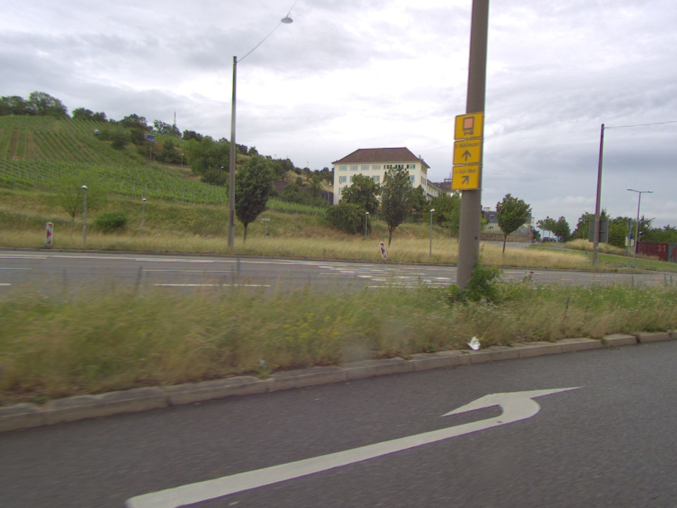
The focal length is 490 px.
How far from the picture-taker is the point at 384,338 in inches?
247

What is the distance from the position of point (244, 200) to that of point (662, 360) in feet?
105

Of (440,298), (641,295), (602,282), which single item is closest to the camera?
(440,298)

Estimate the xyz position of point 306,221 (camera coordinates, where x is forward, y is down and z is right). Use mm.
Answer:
(65165, -4155, -4377)

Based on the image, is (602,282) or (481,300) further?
(602,282)

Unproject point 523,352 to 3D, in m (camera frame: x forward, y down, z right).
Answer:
(7.33, 1.40, 2.73)

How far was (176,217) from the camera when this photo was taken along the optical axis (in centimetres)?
5506

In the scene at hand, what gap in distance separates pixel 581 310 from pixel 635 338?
0.96 meters

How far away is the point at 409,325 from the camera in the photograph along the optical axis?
6.85 meters

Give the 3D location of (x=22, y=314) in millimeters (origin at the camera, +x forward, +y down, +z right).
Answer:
(5415, 676, -3636)

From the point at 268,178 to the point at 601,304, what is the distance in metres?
29.9

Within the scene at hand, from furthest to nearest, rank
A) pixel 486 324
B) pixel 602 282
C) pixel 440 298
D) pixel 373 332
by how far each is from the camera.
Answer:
1. pixel 602 282
2. pixel 440 298
3. pixel 486 324
4. pixel 373 332

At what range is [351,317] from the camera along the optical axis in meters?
7.12

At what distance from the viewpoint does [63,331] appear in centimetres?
455

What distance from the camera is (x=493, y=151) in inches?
350

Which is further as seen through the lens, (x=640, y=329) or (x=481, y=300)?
(x=640, y=329)

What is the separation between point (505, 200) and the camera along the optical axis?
4813cm

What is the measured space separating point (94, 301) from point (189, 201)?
215 feet

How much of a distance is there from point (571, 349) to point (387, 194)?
115 ft

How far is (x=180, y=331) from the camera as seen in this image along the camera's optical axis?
216 inches

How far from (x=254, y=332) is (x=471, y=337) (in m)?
3.09

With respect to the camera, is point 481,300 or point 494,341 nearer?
point 494,341

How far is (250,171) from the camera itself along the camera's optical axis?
3677 centimetres
